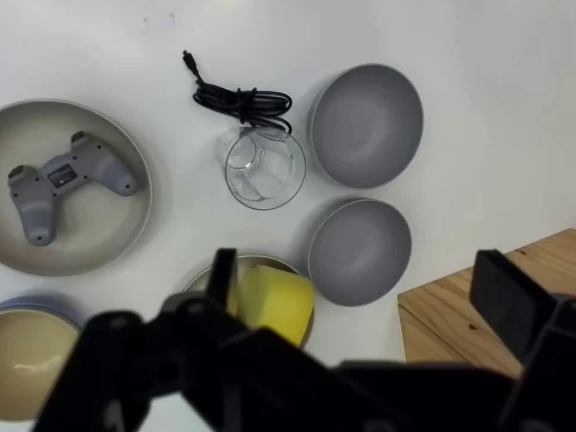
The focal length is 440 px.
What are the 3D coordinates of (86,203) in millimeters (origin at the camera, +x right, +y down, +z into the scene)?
(-264, -17, 568)

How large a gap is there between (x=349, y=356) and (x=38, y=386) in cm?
49.2

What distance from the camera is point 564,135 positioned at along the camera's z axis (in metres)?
0.796

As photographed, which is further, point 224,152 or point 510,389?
point 224,152

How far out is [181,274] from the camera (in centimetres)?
64.6

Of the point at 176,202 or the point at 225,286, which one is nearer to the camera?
the point at 225,286

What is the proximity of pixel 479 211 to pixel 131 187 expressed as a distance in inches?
23.09

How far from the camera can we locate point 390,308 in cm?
79.0

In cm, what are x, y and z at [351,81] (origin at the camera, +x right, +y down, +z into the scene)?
(9.0, -19.2, 63.2)

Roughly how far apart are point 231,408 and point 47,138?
1.760 ft

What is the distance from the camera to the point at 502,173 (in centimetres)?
77.8

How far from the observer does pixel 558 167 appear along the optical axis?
2.667ft

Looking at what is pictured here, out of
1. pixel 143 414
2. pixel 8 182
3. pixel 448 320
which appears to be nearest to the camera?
pixel 143 414

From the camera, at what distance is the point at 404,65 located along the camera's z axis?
66.2 cm

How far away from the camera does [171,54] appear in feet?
1.828

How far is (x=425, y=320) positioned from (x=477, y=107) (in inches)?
13.99

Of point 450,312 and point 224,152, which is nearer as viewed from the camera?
point 224,152

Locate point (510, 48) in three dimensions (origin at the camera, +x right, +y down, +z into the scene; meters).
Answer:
(0.352, -0.265, 0.710)

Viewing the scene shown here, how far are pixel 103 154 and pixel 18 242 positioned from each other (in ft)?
0.528

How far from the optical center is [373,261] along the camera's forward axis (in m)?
0.728

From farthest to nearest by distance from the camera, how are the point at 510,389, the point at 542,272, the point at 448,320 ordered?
the point at 542,272
the point at 448,320
the point at 510,389

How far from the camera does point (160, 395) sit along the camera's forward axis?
0.374 ft

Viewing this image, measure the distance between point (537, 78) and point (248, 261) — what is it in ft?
1.853
